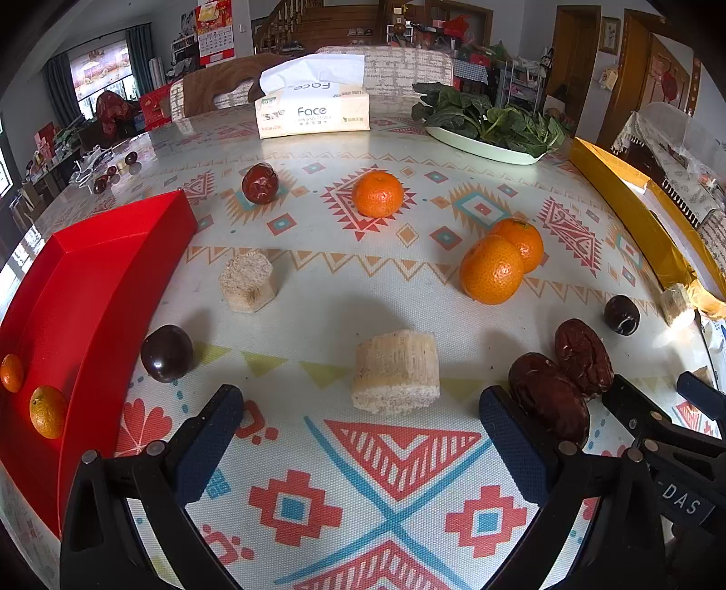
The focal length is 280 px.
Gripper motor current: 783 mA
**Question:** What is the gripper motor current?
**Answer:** The gripper motor current is 783 mA.

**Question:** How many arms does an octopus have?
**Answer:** An octopus has eight arms.

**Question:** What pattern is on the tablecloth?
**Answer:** Colourful geometric shapes

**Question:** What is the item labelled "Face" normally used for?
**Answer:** It holds tissues for wiping the face or hands.

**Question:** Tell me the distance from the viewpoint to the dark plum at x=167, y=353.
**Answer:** Depth: 10.4cm.

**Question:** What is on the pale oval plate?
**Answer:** Leafy greens

